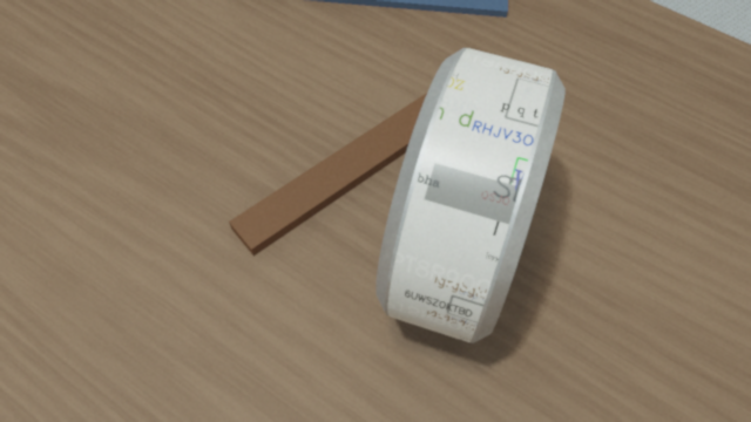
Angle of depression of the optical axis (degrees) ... 59 deg
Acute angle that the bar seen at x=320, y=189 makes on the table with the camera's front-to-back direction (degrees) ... 50 deg
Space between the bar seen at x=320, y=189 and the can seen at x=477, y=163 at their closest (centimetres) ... 2.0 cm
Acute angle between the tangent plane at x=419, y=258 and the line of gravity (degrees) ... 33 deg
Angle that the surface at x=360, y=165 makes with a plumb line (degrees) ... 89 deg
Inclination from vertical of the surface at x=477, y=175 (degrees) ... 64 deg
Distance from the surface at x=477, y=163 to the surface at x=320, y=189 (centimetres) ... 9.8 cm
